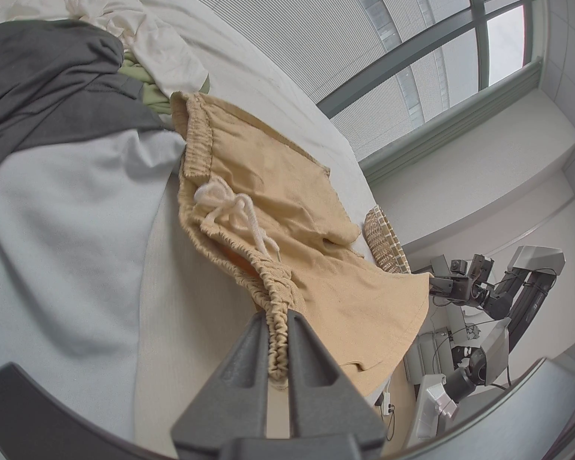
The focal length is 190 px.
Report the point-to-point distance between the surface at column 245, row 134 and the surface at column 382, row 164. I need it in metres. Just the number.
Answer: 1.86
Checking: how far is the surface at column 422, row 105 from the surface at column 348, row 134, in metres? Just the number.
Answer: 0.74
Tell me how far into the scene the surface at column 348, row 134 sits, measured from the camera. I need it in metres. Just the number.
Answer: 1.51
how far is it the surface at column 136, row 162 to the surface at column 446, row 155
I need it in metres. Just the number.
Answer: 2.43
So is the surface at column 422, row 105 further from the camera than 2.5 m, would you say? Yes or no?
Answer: No
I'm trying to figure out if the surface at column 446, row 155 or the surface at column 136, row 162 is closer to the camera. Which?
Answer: surface at column 136, row 162
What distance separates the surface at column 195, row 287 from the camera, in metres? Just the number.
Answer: 0.16
